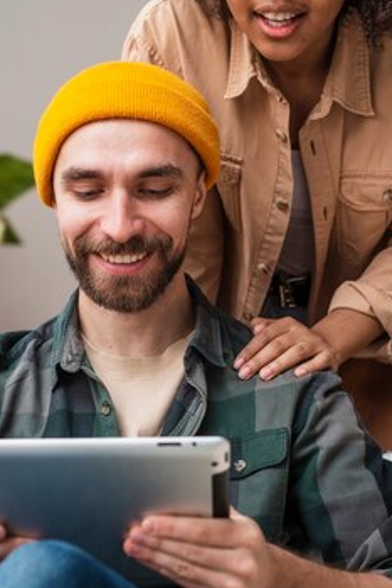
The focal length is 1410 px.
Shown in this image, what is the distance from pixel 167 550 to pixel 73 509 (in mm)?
99

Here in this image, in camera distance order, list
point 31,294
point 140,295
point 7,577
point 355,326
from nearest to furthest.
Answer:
point 7,577 < point 140,295 < point 355,326 < point 31,294

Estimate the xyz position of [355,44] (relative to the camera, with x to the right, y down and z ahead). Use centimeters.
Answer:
(23, -36, 203)

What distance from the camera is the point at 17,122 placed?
199 inches

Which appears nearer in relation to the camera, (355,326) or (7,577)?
(7,577)

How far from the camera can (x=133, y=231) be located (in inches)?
61.7

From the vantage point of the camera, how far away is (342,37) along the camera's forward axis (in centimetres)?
202

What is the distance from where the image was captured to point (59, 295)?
5251 millimetres

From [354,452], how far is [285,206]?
1.95ft

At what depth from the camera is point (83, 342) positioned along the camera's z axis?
1.66 meters

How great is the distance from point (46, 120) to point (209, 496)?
60cm

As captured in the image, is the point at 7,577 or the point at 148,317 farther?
the point at 148,317

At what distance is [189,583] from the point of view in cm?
125

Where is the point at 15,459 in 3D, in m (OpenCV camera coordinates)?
(-0.15, 0.14, 1.19)

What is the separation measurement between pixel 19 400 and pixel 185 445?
20.1 inches

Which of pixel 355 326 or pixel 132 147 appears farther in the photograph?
pixel 355 326

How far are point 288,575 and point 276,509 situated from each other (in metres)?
0.28

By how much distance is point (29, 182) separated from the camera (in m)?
4.14

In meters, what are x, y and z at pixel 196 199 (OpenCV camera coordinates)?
(0.00, -0.11, 1.69)

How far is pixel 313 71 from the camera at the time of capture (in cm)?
207

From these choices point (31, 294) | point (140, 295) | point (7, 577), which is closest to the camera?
point (7, 577)

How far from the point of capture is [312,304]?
214cm

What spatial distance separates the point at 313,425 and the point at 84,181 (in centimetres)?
38
